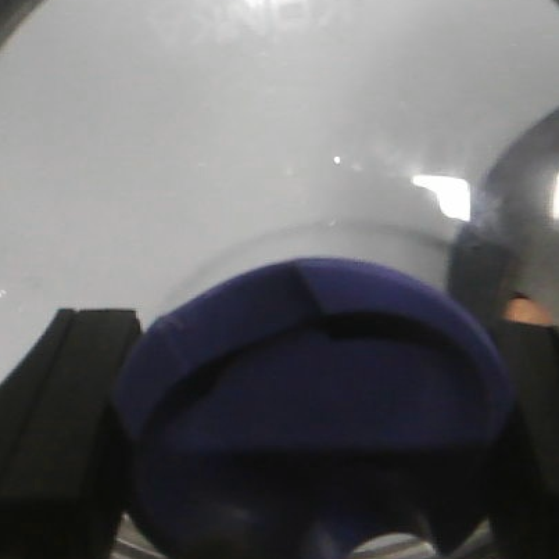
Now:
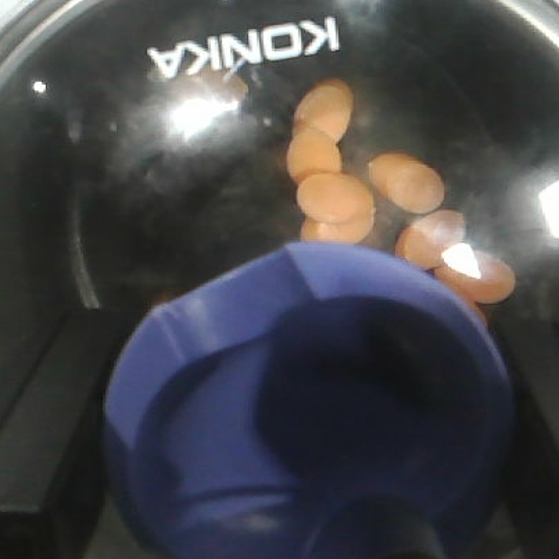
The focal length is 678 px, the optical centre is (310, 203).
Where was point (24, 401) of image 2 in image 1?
on the gripper
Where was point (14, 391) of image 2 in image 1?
on the gripper
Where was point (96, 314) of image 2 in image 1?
on the gripper
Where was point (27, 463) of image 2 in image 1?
on the gripper
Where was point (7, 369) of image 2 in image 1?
on the gripper
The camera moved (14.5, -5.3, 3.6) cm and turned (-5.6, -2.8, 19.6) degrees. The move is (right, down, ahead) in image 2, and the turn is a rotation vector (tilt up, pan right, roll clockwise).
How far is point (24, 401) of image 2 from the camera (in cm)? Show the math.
Same point in image 1: it moves with the camera, so can't triangulate
Depth by eye ≈ 8.2 cm
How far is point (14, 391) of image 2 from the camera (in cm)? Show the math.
Same point in image 1: it moves with the camera, so can't triangulate
Depth by eye ≈ 8.3 cm
